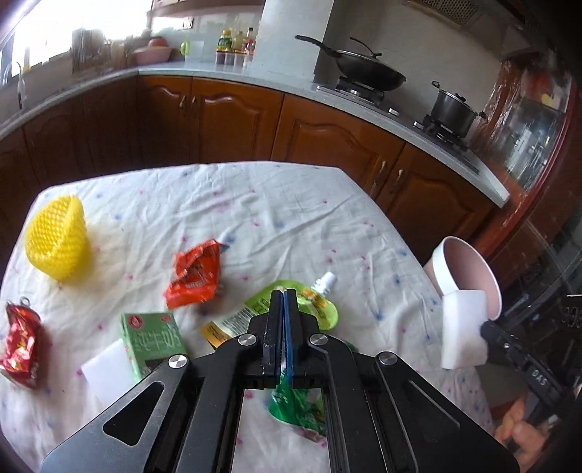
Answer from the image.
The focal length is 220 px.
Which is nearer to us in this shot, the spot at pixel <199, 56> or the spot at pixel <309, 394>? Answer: The spot at pixel <309, 394>
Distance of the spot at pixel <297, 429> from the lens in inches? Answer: 5.7 inches
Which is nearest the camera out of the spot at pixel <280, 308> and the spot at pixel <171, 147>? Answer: The spot at pixel <280, 308>
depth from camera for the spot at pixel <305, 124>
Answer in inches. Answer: 28.8 inches
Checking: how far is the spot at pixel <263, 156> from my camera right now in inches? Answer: 35.0 inches
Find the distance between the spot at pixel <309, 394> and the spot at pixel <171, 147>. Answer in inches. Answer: 49.3 inches
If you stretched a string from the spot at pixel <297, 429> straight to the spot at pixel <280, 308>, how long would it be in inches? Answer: 5.6 inches
